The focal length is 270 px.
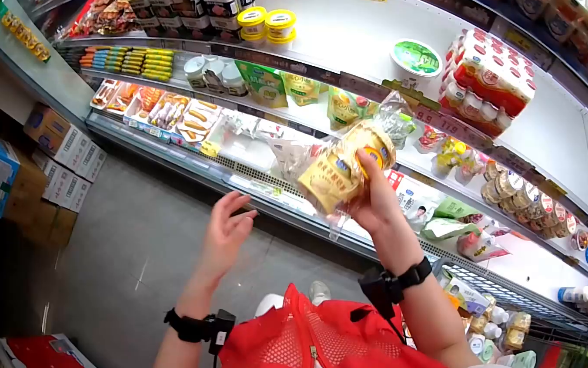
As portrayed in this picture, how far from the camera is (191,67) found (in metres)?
0.89

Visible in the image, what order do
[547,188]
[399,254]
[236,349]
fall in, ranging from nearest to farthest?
1. [399,254]
2. [236,349]
3. [547,188]

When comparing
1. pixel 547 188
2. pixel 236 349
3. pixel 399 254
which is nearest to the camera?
pixel 399 254

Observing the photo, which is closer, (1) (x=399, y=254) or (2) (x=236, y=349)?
(1) (x=399, y=254)

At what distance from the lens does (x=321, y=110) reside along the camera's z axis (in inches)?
35.42

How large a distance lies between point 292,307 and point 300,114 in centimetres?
63.8

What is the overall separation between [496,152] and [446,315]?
0.45 metres

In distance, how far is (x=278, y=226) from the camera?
141.6cm

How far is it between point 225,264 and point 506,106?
0.61m

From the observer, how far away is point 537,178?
0.47 m

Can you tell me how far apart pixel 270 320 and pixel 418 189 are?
761mm

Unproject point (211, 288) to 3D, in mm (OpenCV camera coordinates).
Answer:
(-118, 143, 341)

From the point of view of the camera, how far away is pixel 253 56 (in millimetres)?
642

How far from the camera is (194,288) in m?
0.32

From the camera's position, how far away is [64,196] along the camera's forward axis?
1.42m

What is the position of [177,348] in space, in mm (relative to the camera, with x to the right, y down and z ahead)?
(-164, 216, 289)

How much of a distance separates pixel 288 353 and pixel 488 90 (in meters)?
0.59

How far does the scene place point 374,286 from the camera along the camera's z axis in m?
0.30

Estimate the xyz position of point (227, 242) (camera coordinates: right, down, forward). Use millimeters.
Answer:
(-92, 78, 354)

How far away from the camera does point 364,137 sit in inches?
14.13

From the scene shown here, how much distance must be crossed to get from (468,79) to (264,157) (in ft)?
3.05
